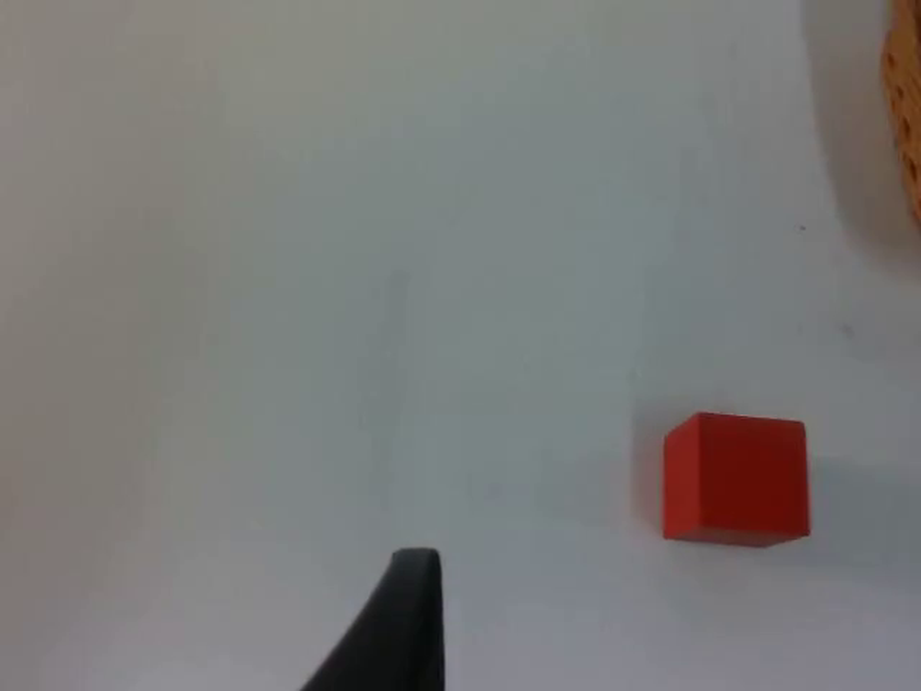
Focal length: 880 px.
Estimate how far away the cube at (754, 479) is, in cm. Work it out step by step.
Physical span ≈ 6.7 cm
Endpoints: (661, 479), (808, 479)
Span in pixels = 808 - 661 = 147 px
Distance = focal length · physical span / span in pixels = 880 · 6.7 / 147 = 40.1 cm
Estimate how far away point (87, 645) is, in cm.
36.5
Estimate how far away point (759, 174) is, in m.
0.479
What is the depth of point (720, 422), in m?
0.373
